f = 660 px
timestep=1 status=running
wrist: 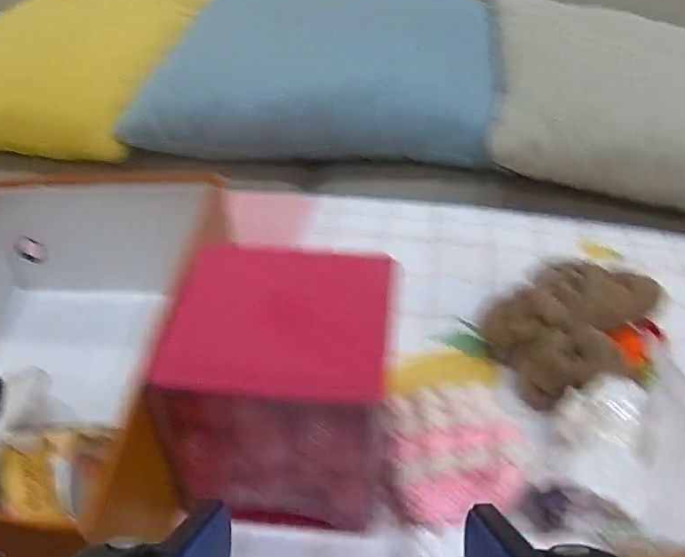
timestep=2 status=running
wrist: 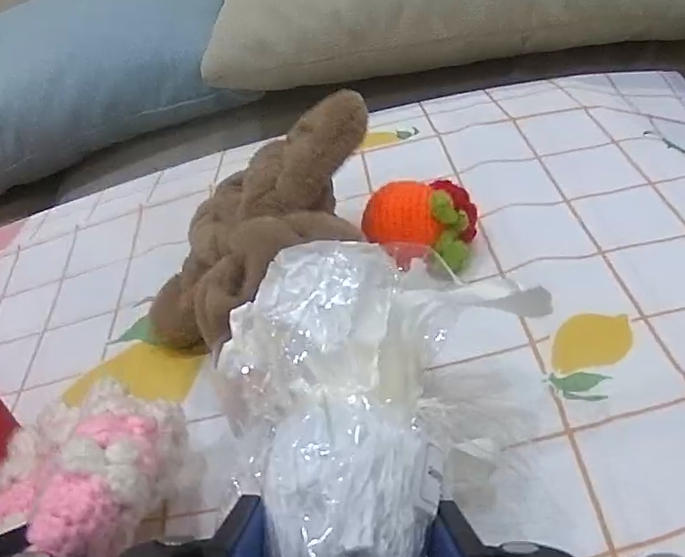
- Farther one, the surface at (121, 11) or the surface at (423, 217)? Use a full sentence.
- Of the surface at (121, 11) and the surface at (423, 217), the camera is farther from the surface at (121, 11).
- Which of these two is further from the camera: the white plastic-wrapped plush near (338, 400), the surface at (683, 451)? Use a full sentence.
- Looking at the white plastic-wrapped plush near (338, 400) and the surface at (683, 451), the one further back is the surface at (683, 451).
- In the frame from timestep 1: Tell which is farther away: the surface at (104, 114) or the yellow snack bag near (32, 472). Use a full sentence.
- Of the two, the surface at (104, 114) and the yellow snack bag near (32, 472), the farther is the surface at (104, 114).
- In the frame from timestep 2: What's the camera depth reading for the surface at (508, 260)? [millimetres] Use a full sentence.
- The distance from the camera to the surface at (508, 260) comes out to 296 millimetres.
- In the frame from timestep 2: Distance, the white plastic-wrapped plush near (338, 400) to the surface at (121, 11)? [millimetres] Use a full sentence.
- The distance of the white plastic-wrapped plush near (338, 400) from the surface at (121, 11) is about 549 millimetres.
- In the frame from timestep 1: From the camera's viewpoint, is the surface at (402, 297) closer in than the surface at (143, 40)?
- yes
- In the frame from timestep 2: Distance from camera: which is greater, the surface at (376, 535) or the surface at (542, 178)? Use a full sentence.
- When the surface at (376, 535) and the surface at (542, 178) are compared by camera distance, the farther is the surface at (542, 178).
